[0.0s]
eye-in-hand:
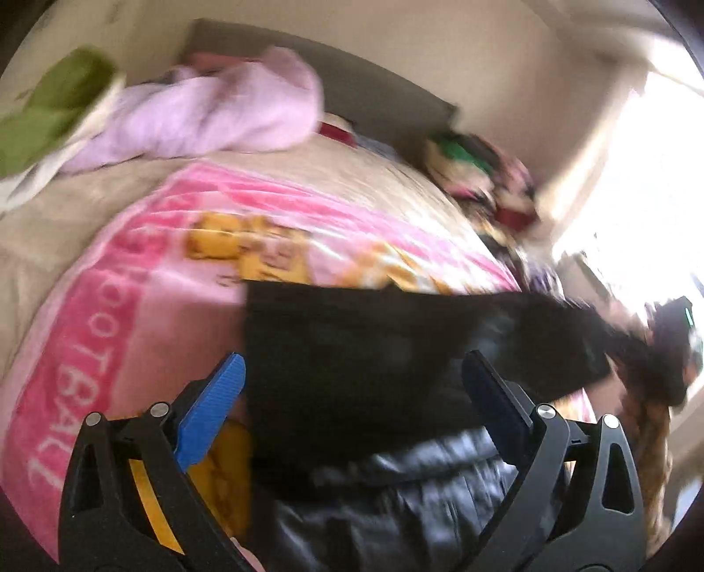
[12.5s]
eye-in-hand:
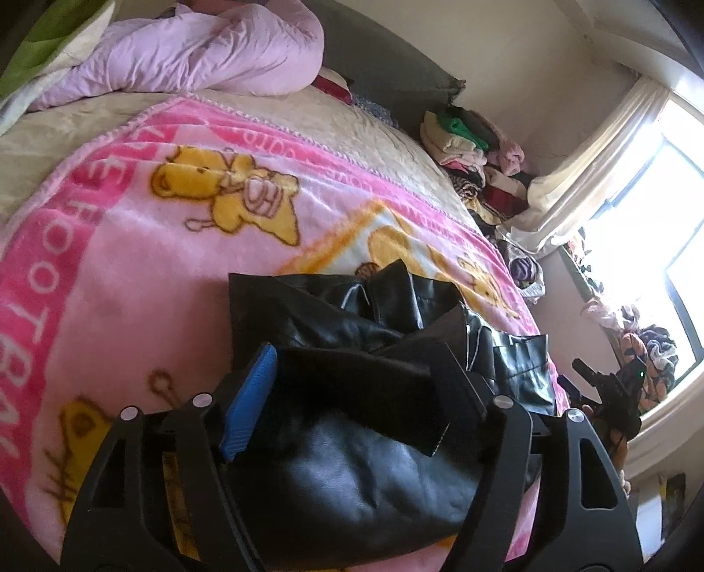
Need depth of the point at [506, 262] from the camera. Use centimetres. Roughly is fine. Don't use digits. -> One hundred fifty-one centimetres.
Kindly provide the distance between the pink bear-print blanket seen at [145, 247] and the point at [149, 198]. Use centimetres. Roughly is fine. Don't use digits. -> Eight centimetres.
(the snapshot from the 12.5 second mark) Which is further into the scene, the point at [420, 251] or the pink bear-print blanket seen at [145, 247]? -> The point at [420, 251].
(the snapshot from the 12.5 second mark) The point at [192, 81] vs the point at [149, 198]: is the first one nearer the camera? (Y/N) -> N.
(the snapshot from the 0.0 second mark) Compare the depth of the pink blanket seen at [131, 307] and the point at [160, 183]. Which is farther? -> The point at [160, 183].
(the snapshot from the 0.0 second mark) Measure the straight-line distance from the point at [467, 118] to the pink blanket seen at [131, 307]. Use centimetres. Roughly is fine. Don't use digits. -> Two hundred fifty-two centimetres.
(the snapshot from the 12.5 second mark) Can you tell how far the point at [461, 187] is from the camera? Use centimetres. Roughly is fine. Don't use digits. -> One hundred fifty-one centimetres.
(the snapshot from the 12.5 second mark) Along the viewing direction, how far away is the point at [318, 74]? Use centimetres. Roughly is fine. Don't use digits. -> One hundred twenty-two centimetres.
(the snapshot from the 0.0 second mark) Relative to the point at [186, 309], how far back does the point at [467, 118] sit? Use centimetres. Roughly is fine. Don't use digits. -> One hundred sixty-two centimetres.
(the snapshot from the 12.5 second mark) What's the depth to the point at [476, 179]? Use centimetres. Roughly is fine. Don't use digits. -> One hundred fifty-three centimetres.
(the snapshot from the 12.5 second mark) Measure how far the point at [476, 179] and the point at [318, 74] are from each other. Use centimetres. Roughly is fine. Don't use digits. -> One hundred seventeen centimetres.
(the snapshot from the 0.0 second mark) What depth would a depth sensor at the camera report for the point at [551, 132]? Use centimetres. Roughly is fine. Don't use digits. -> One hundred eighty-eight centimetres.
